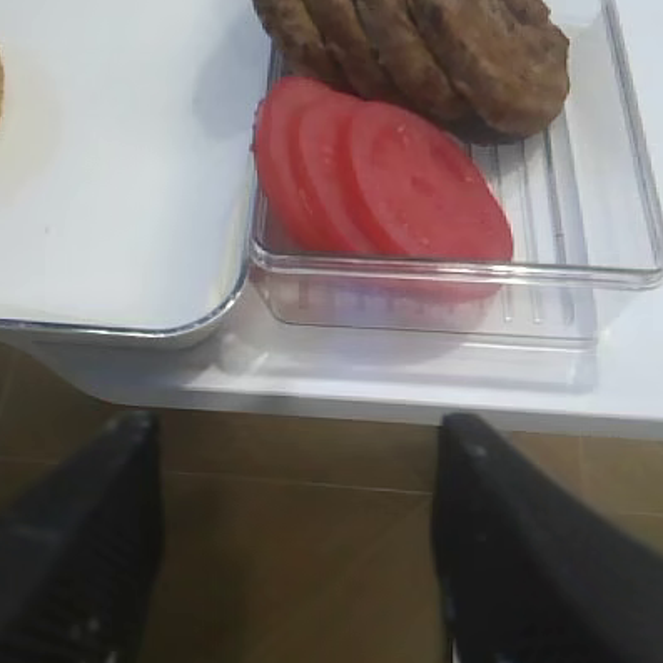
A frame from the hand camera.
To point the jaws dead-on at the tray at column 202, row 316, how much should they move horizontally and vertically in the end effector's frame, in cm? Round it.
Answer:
3 centimeters to the left; 4 centimeters down
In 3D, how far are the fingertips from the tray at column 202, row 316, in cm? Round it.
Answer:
15 centimeters
